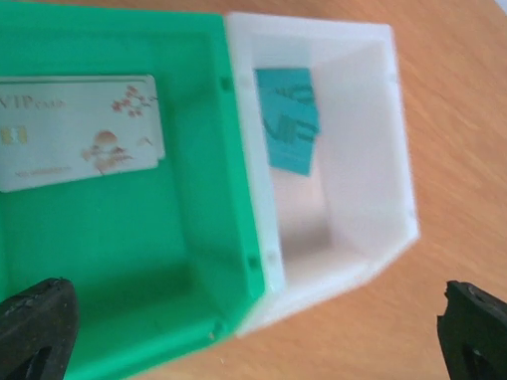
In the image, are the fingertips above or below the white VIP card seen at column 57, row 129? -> Below.
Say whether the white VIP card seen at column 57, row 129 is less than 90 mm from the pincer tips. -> No.
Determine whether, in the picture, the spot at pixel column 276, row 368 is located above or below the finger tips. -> Below.
